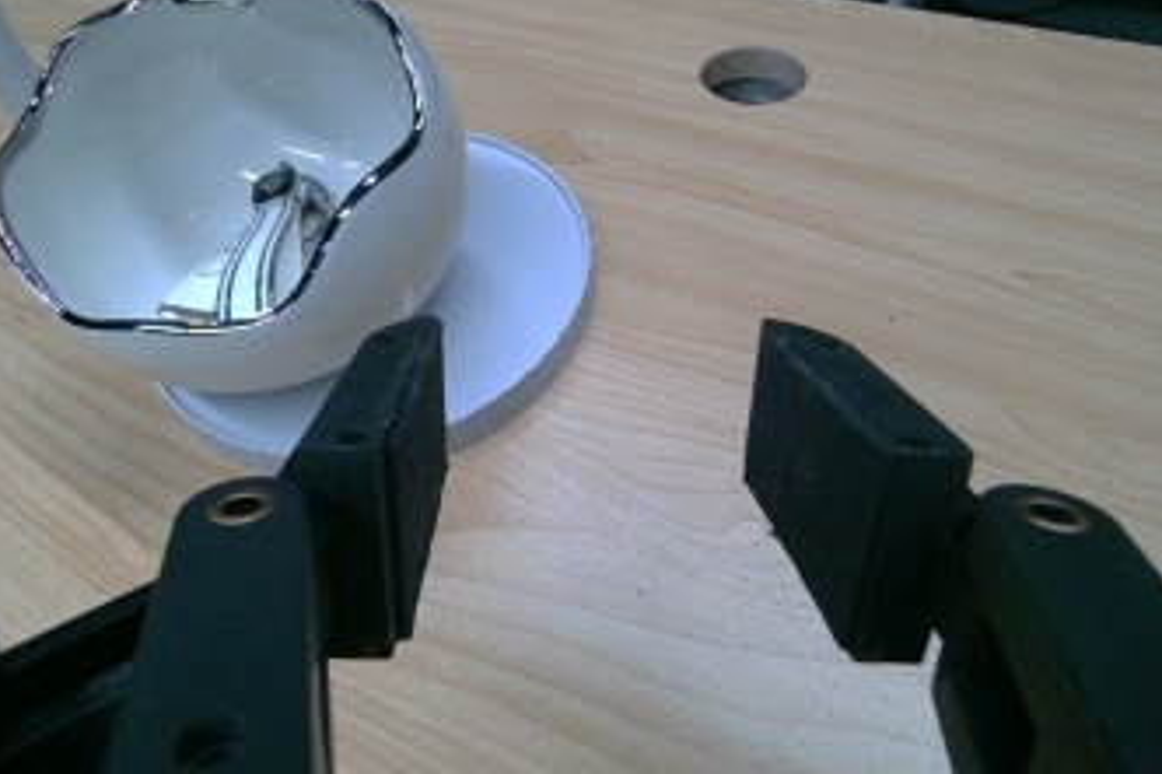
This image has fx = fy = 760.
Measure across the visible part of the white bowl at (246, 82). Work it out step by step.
Physical size ≈ 12.4 cm
Edges: (47, 306), (423, 50)
Size in the image = √((423 − 47)² + (306 − 50)²) = 455 px
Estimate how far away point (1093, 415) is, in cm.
23.4
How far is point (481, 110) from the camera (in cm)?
36.6
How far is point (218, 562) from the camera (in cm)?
6.2
